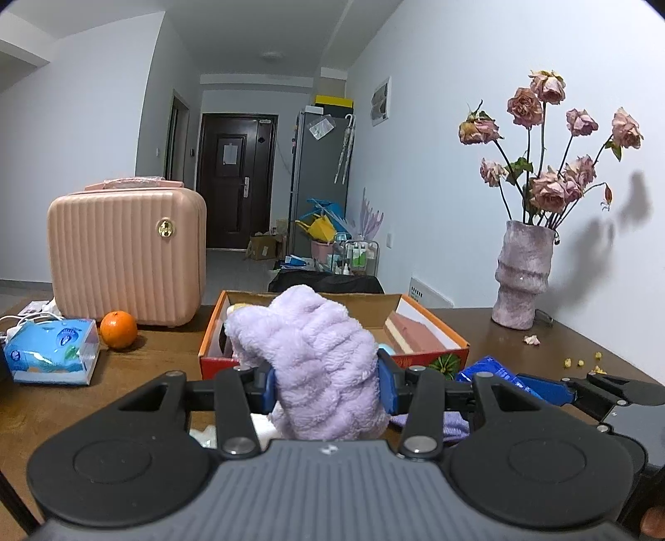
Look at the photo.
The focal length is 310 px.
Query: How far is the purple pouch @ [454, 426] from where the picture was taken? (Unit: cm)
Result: It's 26.1cm away.
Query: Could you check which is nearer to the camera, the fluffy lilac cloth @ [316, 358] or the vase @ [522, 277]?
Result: The fluffy lilac cloth is closer.
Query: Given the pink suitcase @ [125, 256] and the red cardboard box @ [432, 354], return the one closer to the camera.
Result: The red cardboard box is closest.
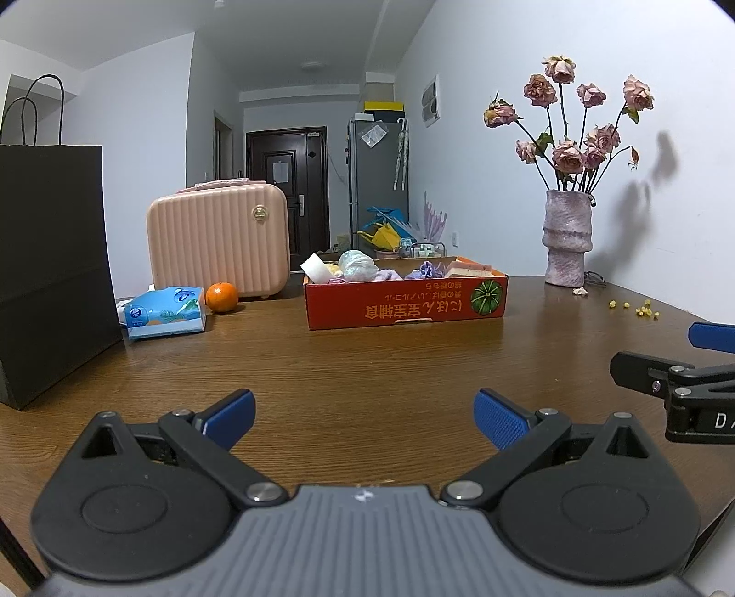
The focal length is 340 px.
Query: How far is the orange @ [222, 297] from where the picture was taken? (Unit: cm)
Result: It's 58.8cm away.
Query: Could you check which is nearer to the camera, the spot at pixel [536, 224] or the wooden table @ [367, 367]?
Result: The wooden table @ [367, 367] is closer.
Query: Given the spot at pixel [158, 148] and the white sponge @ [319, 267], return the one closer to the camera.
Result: The white sponge @ [319, 267] is closest.
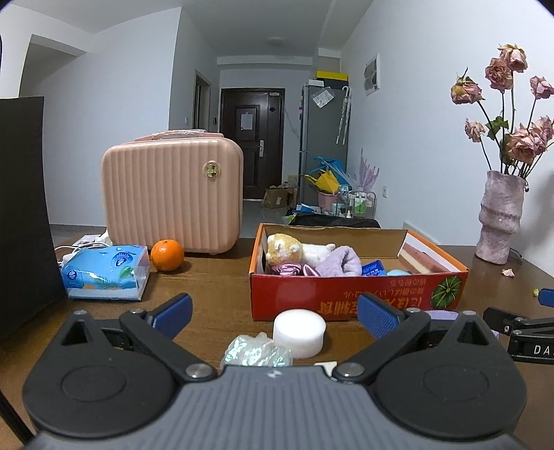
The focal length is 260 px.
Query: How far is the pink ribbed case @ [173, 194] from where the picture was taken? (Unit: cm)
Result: It's 46.4cm away.
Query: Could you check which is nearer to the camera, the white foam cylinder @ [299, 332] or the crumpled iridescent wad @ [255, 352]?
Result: The crumpled iridescent wad is closer.
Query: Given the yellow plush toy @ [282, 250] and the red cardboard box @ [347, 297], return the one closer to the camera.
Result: The red cardboard box is closest.
